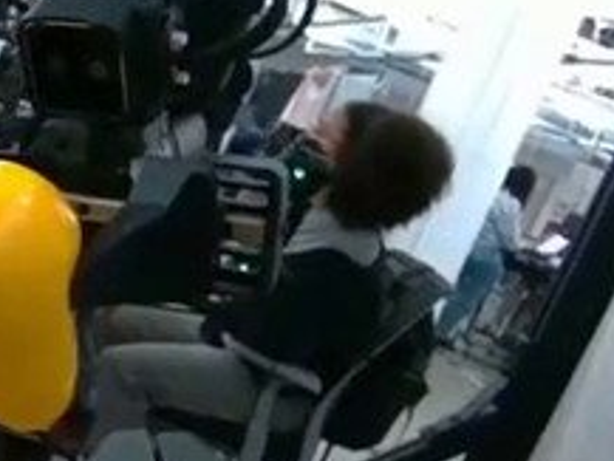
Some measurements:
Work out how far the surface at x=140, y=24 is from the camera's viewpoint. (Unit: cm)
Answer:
~38.8 centimetres
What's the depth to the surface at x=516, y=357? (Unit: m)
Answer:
~0.764 metres
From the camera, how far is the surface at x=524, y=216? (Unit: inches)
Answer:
~209.6 inches
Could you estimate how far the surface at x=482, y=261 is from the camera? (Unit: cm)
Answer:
~526.2 centimetres
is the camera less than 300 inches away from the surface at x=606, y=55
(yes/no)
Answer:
yes
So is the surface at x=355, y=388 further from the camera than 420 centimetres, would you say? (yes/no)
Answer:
no
